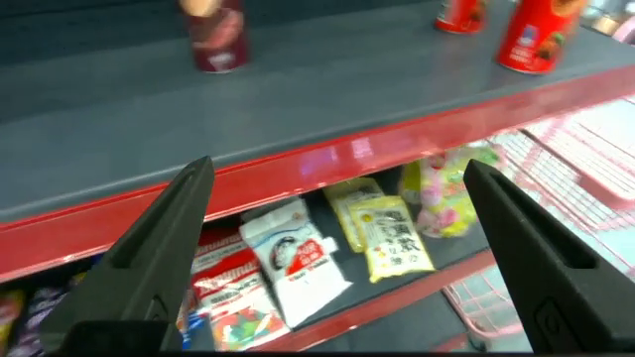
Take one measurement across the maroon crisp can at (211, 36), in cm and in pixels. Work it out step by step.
Real span: about 5.9 cm
Edge pixels: (191, 38), (244, 33)
Span in pixels = sqrt((244 - 191)^2 + (38 - 33)^2) = 53 px
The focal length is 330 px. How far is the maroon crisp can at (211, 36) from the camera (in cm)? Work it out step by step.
Depth = focal length * real span / span in pixels = 330 * 5.9 / 53 = 36.7 cm
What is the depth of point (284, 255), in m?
0.625
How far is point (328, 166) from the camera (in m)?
0.292
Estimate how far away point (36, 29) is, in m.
0.397
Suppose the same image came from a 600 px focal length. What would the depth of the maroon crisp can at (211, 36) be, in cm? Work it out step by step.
Depth = focal length * real span / span in pixels = 600 * 5.9 / 53 = 66.8 cm
